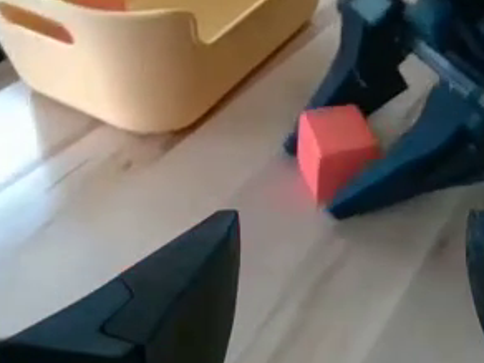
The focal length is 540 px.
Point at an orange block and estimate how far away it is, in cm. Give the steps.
Location: (337, 148)
Opposite edges: (299, 165), (370, 129)
Size in the image = sqrt((370 - 299)^2 + (165 - 129)^2) = 80 px
True size ≈ 3.8 cm
Depth = focal length * true size / size in the image = 540 * 3.8 / 80 = 25.6 cm
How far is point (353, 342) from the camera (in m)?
0.199
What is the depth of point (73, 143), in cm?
27.6
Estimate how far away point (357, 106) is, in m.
0.272
